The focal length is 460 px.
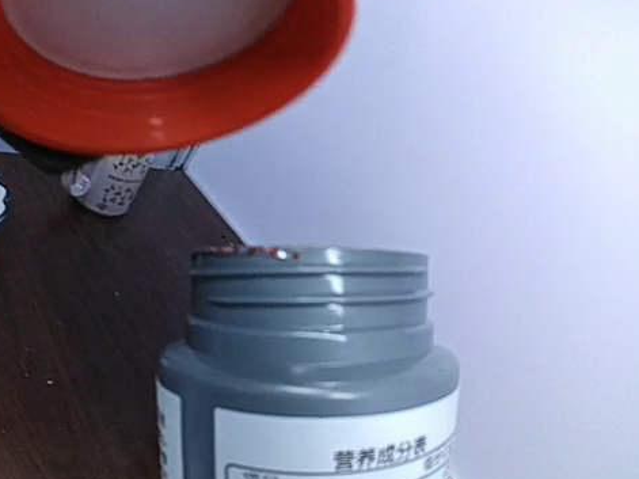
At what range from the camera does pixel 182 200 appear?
0.733 meters

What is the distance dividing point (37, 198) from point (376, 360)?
22.65 inches

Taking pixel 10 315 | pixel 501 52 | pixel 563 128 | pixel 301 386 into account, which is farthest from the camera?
pixel 501 52

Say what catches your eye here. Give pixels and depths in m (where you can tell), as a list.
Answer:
- open bottle (307, 406): 0.050 m
- cap (151, 14)

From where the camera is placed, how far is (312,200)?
28.63 inches

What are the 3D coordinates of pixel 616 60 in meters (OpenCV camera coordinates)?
(0.402, -0.245, 0.503)

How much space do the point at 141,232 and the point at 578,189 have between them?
0.582 meters

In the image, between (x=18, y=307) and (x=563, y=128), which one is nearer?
(x=18, y=307)

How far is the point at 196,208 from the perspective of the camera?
74.1 cm

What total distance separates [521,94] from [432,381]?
2.028 feet

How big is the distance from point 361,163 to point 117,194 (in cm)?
35.5

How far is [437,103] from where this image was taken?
0.632 meters

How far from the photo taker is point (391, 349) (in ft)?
0.186

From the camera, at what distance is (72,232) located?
0.496 meters

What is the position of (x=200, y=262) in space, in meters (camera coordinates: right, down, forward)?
(-0.017, 0.003, 0.064)

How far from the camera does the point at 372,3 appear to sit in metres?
0.683

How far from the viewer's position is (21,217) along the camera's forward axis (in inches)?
17.89

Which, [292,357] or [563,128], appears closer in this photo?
[292,357]
